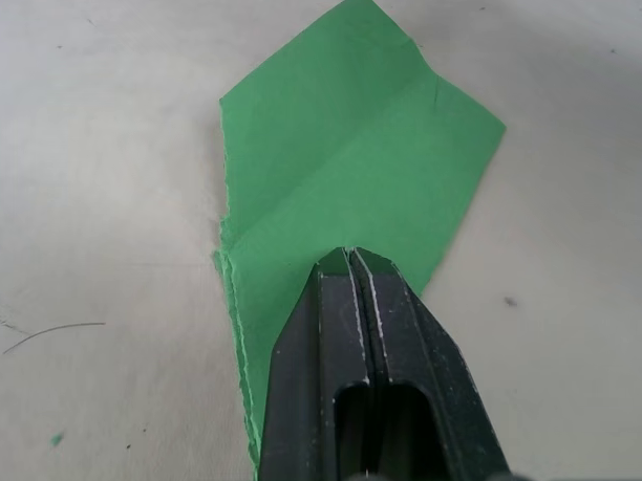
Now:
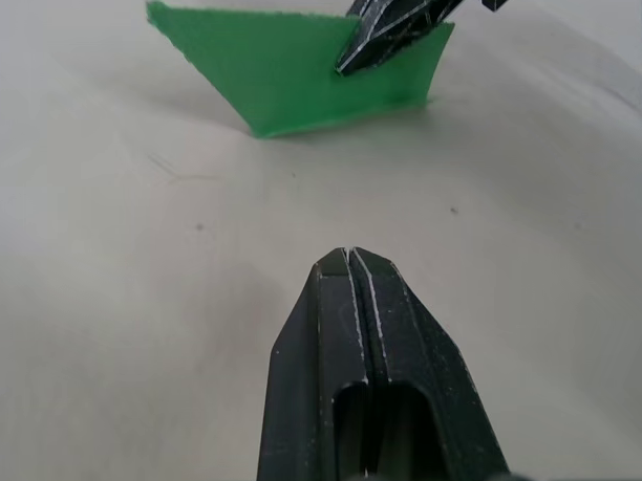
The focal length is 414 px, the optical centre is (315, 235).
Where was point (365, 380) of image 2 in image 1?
on the gripper
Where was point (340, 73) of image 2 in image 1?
moved
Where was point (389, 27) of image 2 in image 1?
moved
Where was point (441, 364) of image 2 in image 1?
on the gripper
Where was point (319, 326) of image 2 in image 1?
on the gripper
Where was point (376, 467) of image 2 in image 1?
on the gripper
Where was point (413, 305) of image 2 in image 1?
on the gripper
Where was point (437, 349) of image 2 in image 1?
on the gripper
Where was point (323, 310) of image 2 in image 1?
on the gripper
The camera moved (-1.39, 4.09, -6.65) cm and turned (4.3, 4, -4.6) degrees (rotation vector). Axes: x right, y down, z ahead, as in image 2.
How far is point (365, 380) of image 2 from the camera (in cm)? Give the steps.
Same point in image 1: it moves with the camera, so can't triangulate
Depth by eye ≈ 5.8 cm
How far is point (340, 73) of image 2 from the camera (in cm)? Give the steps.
Same point in image 1: it moved, so can't triangulate
Depth by eye ≈ 18.0 cm
